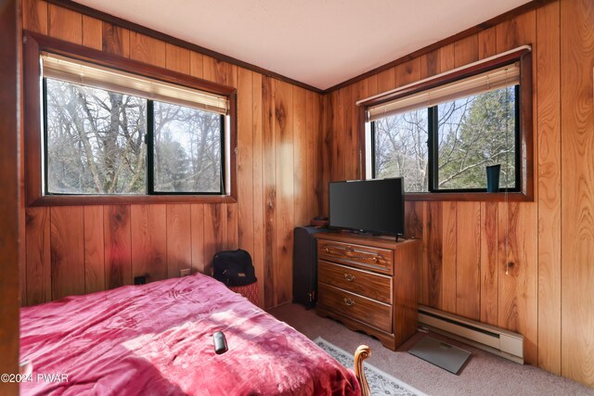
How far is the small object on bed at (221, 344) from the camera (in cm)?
107.8
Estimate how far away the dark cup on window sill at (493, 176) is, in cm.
204.1
